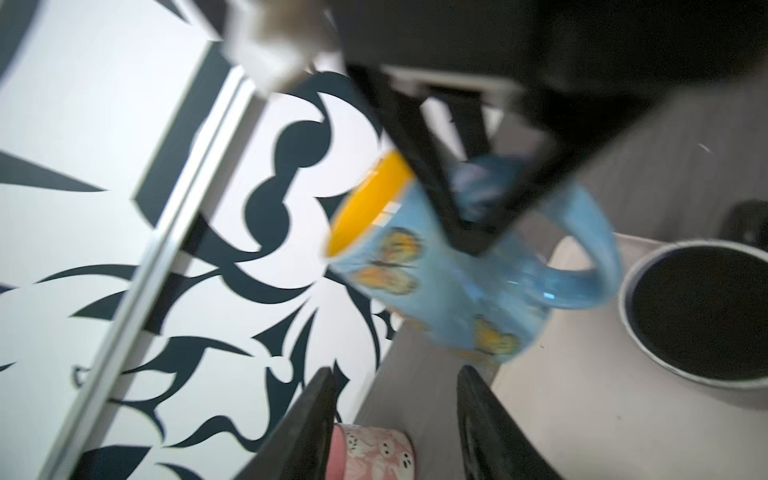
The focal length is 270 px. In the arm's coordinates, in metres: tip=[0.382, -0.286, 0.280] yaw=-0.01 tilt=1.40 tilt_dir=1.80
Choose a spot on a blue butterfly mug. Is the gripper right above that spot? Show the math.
Blue butterfly mug: pixel (481, 302)
Going straight down, the gripper lands at: (663, 461)
Gap right in the picture: about 0.019 m (measured parallel to the ground, though from here the point appears left of the landing spot)
Gap up in the picture: about 0.036 m
Picture right, in the arm's axes = (cos(yaw), sin(yaw)) = (cos(-0.01), sin(-0.01)) = (1.000, -0.010)
Picture up, in the arm's axes = (-sin(yaw), cos(yaw)) = (0.010, 1.000)
Move = gap right * picture right + gap up * picture up = 0.019 * (1.000, -0.010) + 0.036 * (0.010, 1.000) = (0.019, 0.036) m
New position = tip + move = (0.382, -0.286) + (0.019, 0.036) = (0.401, -0.250) m
Length of the move = sqrt(0.019^2 + 0.036^2) = 0.041 m
Lined up (within 0.02 m)? 0.041 >= 0.02, so no
